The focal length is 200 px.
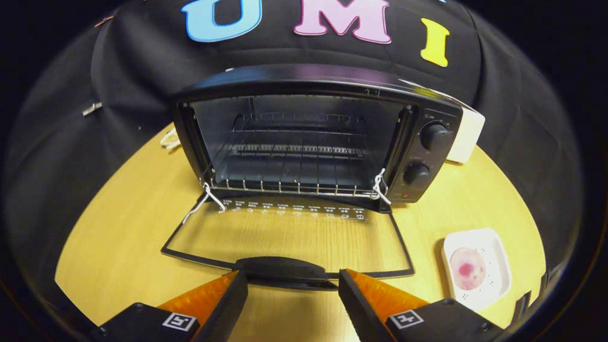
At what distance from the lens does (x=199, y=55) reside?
1.781ft

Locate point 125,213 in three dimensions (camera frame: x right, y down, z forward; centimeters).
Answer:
(-36.7, 8.5, 27.8)

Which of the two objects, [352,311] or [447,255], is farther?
[447,255]

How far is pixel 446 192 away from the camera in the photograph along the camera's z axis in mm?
318

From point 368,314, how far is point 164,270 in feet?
0.880

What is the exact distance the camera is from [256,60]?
597mm

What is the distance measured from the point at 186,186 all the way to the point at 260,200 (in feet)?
0.541

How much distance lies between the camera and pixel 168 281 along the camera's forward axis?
17.9 cm

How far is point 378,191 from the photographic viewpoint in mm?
233

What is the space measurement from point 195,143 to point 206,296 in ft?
0.680

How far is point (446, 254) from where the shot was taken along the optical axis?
0.195 metres

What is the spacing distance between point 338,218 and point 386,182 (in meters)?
0.091

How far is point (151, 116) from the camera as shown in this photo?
64.6 cm

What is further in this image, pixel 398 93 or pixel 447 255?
pixel 447 255

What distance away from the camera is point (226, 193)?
27.6cm

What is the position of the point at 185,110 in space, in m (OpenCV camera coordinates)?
(-0.136, -0.087, 0.194)

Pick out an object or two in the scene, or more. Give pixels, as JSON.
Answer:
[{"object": "white square plate", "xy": [493, 258]}, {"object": "white box", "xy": [466, 136]}, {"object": "wire rack", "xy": [290, 177]}, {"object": "black toaster oven", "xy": [320, 136]}]

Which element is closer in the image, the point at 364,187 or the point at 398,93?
the point at 398,93
